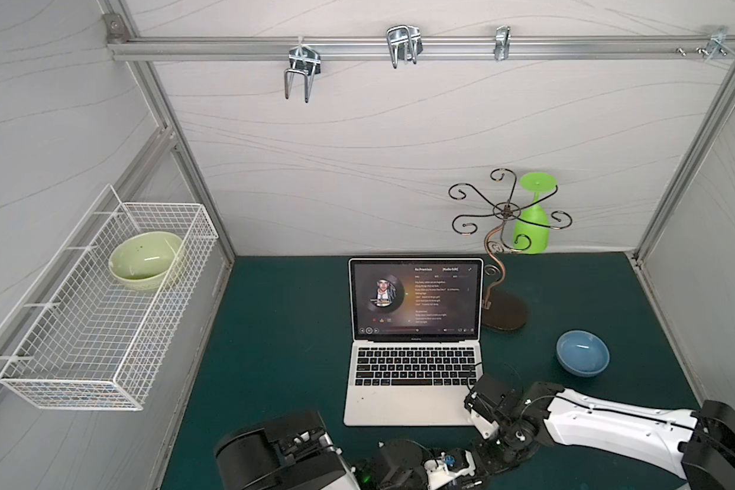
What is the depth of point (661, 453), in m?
0.478
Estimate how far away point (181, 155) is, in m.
0.985
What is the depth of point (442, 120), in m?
0.953
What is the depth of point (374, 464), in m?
0.698
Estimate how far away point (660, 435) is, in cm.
48.7
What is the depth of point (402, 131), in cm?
96.7
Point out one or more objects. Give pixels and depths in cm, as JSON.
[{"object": "green plastic goblet", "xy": [531, 231], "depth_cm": 97.6}, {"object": "aluminium top rail", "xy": [119, 46], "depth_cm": 78.0}, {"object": "metal hook", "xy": [719, 33], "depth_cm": 78.0}, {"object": "small metal hook", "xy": [501, 49], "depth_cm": 79.5}, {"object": "dark metal cup stand", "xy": [507, 312], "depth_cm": 109.9}, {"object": "green bowl", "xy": [140, 260], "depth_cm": 74.6}]
